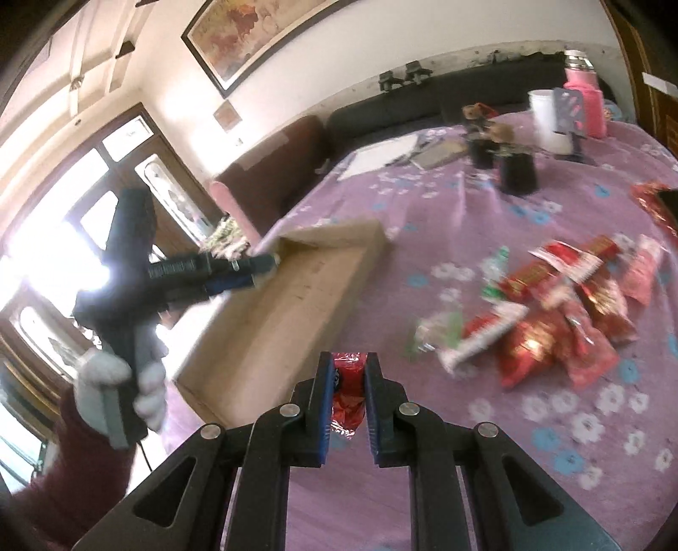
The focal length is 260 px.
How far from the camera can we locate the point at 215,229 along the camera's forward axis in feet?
10.227

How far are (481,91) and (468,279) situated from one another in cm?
136.7

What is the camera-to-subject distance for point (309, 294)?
0.333 m

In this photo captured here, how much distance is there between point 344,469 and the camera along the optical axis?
167 millimetres

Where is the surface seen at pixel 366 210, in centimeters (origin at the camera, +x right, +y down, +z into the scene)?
(3.4, -13.8, 42.5)

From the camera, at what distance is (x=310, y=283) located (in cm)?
34.8

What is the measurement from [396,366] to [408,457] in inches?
5.94

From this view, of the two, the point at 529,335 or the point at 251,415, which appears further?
the point at 251,415

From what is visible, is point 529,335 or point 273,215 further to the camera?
point 273,215

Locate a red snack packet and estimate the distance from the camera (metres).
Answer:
(348, 399), 0.109 metres

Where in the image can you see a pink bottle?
(586, 101)

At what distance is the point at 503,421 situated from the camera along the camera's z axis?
0.138 metres

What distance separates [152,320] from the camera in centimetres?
16.6

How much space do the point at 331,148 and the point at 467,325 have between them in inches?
69.87

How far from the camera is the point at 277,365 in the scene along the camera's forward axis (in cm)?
27.5

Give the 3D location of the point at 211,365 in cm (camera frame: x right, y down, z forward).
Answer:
(-19.5, 10.6, 33.3)

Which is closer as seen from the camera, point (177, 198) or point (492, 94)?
point (492, 94)

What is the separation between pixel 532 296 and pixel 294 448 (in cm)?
20.7

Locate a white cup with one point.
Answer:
[548,123]

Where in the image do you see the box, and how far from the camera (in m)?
[293,296], 0.349 m

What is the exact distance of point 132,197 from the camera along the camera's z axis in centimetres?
14.6
